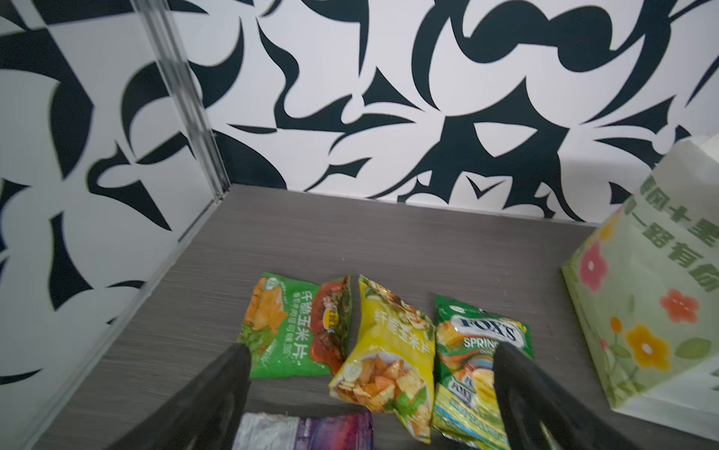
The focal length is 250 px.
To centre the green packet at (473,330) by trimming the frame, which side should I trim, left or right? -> left
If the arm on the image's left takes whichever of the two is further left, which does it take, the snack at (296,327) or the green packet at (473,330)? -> the snack
